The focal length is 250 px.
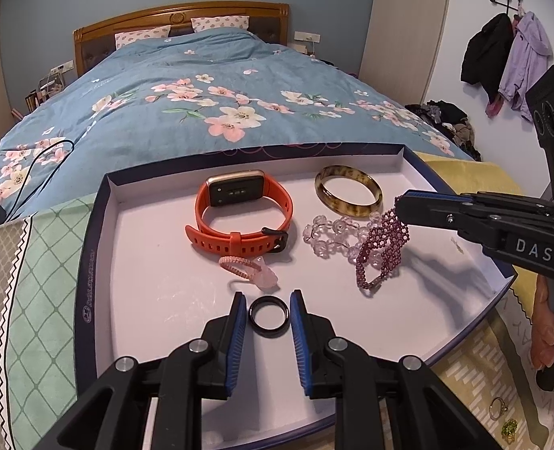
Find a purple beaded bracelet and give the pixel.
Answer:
(381,250)

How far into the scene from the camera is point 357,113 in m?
0.634

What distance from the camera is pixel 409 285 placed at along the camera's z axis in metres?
0.152

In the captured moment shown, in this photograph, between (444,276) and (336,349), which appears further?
(444,276)

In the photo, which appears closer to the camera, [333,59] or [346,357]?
[346,357]

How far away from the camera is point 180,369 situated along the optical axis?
0.204 feet

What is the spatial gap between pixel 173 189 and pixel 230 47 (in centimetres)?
154.6

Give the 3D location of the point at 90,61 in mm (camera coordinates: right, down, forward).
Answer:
(-1451, -1332, 1193)

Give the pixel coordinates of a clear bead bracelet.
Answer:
[331, 234]

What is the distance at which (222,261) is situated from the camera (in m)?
0.138

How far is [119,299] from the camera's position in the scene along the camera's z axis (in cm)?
12.1

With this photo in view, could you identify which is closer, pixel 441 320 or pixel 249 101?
pixel 441 320

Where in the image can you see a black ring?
[269, 317]

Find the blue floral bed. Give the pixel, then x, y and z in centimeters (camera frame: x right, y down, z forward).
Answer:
[201, 98], at (-16.8, -28.8, 48.7)

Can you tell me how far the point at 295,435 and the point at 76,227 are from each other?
0.206m

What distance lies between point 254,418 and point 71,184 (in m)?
0.381

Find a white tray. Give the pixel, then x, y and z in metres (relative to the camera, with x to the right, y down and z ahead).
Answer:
(137, 282), at (-0.086, 0.035, 0.131)

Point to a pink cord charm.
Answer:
(251, 270)

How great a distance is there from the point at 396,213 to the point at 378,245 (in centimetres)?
2.5

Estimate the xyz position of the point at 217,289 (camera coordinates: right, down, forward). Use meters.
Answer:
(-0.034, 0.037, 0.136)

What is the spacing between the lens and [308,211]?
0.619 feet

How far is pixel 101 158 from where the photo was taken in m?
0.306

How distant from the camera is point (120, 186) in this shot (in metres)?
0.164
